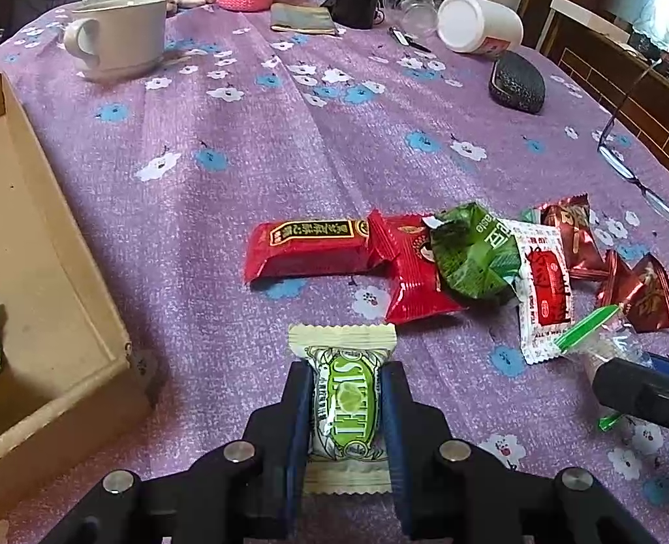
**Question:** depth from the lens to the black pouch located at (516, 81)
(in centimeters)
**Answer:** 35.2 cm.

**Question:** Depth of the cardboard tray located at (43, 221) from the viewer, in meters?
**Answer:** 0.166 m.

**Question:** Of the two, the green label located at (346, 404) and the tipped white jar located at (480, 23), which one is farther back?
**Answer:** The tipped white jar.

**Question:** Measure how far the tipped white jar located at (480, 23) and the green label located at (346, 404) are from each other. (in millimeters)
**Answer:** 506 mm.

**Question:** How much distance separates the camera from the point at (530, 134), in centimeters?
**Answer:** 33.5 cm.

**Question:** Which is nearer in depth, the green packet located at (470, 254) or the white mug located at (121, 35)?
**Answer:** The green packet.

